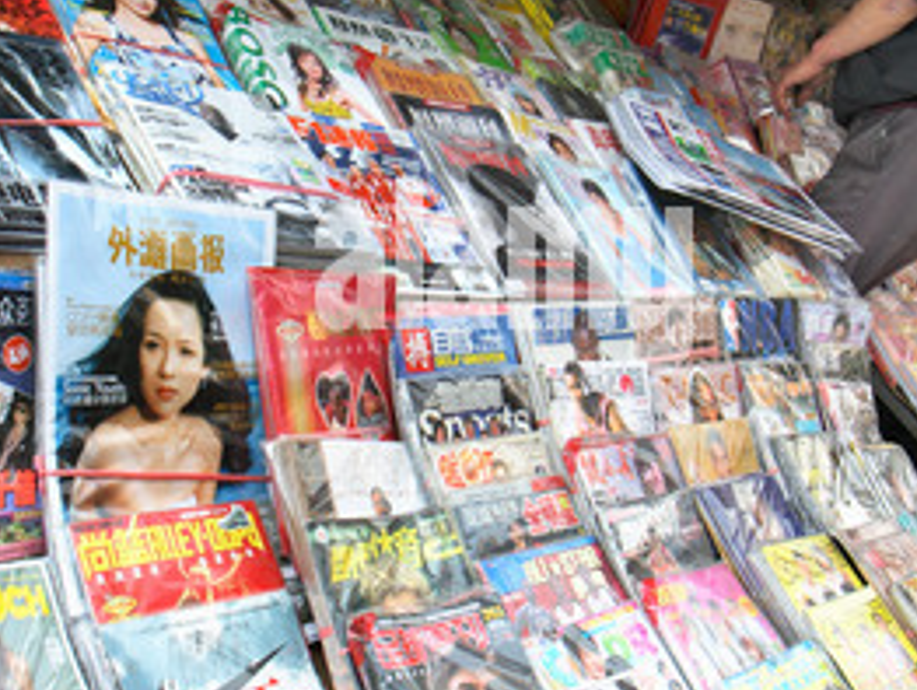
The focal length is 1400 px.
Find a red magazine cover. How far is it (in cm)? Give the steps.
Position in the image: (173, 558)
Endpoints: (78, 569), (271, 548)
Size in the image = sqrt((271 - 78)**2 + (569 - 548)**2) = 194 px
Actual size ~ 18.8 cm
Depth = focal length * actual size / size in the image = 1400 * 18.8 / 194 = 135.7 cm
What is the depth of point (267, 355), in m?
1.52
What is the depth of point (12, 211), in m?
1.44
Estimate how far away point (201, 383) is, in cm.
147.6
